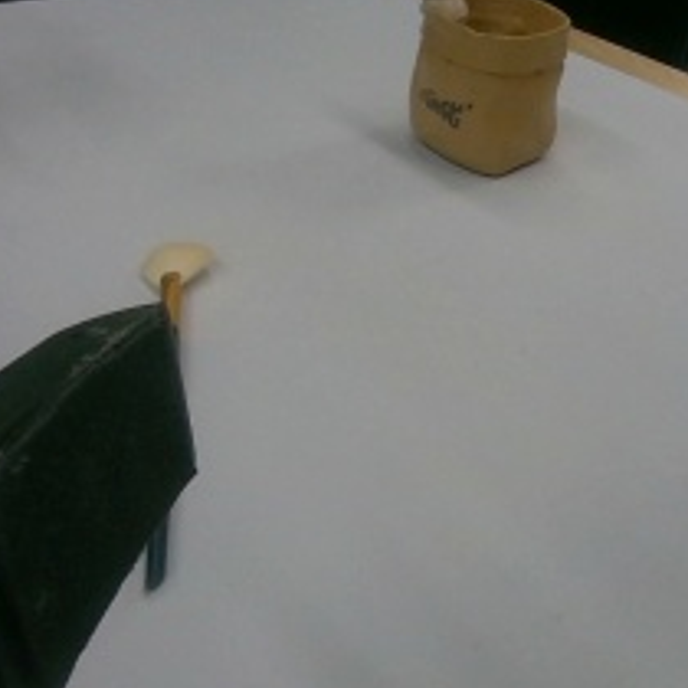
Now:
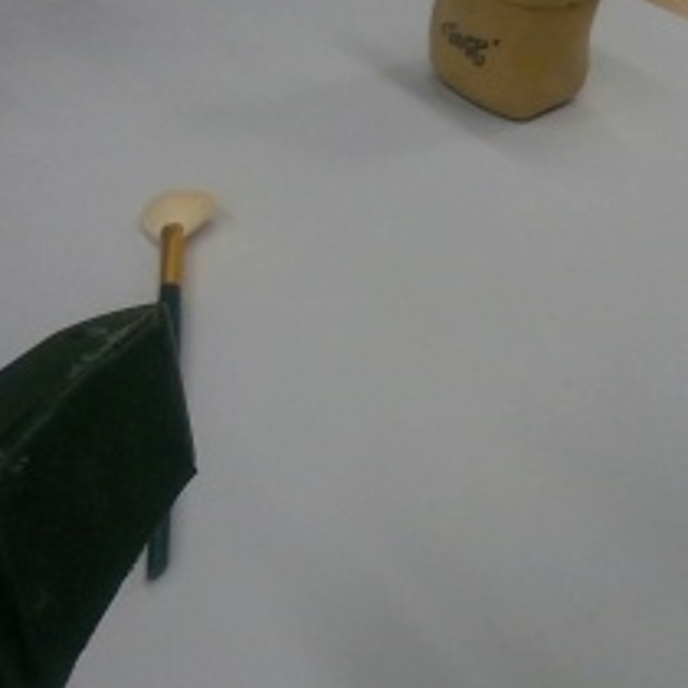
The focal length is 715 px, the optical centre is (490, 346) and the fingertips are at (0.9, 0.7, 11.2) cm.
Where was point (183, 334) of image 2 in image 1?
[180, 371]
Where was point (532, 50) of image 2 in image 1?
[503, 113]
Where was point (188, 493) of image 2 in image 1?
[186, 499]
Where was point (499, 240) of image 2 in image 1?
[474, 284]
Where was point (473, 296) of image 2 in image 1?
[450, 334]
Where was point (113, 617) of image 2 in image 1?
[112, 618]
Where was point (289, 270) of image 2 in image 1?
[280, 313]
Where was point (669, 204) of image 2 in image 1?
[633, 249]
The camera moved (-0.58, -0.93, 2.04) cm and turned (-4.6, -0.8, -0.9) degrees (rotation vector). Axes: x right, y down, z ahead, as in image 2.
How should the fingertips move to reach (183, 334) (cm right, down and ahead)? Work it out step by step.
Same point in image 1: (180, 371)
Lens distortion: small
Without the rotation = (180, 371) rotated by (4.6, 0.8, 0.9) degrees = (192, 309)
Disparity in y = 309 − 334 = -25 px
Pixels from centre = 309 − 346 = -37 px
Depth = (focal length × move down − pixels from centre × move ahead) / disparity = (715 × (-0.93) − (-37) × 2.04) / (-25) = (-664.95 − (-75.48)) / (-25) = -589.47 / (-25) = 23.6 cm
Right of the camera = (x − centre x) × depth / focal length = (183 − 490) × 23.6 / 715 = -10.1 cm
Down from the camera = (y − centre y) × depth / focal length = (334 − 346) × 23.6 / 715 = -0.4 cm
From the fingertips = (right, down, depth) − fingertips = (-10.1, -0.4, 23.6) − (0.9, 0.7, 11.2) = (-11.0, -1.1, 12.4) cm
Between the fingers? no
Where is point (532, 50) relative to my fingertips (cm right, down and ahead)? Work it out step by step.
Same point in image 1: (503, 113)
Lens distortion: small
Without the rotation = (503, 113) rotated by (4.6, 0.8, 0.9) degrees = (518, 48)
Disparity in x = 518 − 532 = -14 px
Pixels from centre = 518 − 490 = 28 px
Depth = (focal length × move right − pixels from centre × move ahead) / disparity = (715 × (-0.58) − 28 × 2.04) / (-14) = (-414.7 − 57.12) / (-14) = -471.82 / (-14) = 33.7 cm
Right of the camera = (x − centre x) × depth / focal length = (532 − 490) × 33.7 / 715 = 2.0 cm
Down from the camera = (y − centre y) × depth / focal length = (50 − 346) × 33.7 / 715 = -14.0 cm
From the fingertips = (right, down, depth) − fingertips = (2.0, -14.0, 33.7) − (0.9, 0.7, 11.2) = (1.1, -14.7, 22.5) cm
Between the fingers? no
